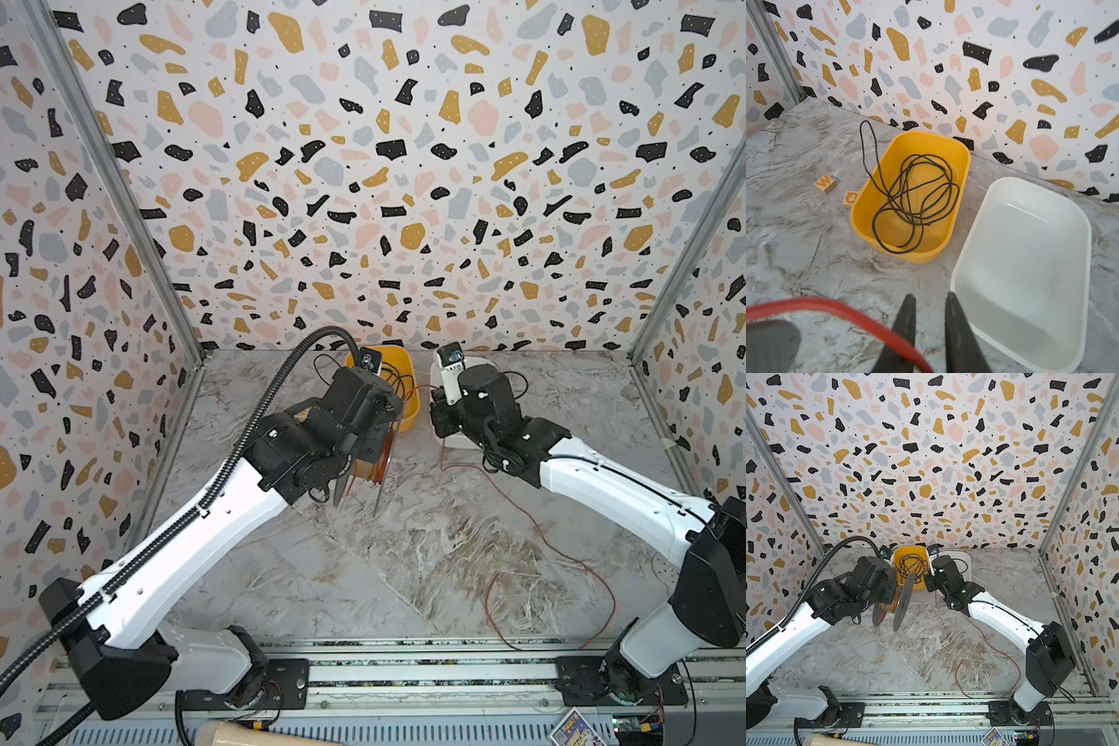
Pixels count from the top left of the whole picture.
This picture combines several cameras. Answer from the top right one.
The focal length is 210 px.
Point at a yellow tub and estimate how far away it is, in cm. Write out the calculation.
Location: (962, 180)
Edge pixels: (865, 182), (959, 207)
Span in pixels = √((959 − 865)² + (207 − 182)²) = 97 px
True span ≈ 16.5 cm
Distance = focal length × true span ÷ span in pixels = 210 × 16.5 ÷ 97 = 35.7 cm
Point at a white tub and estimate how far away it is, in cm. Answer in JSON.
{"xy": [1083, 258], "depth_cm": 29.8}
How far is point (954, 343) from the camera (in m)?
0.07
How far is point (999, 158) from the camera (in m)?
0.51
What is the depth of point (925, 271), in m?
0.34
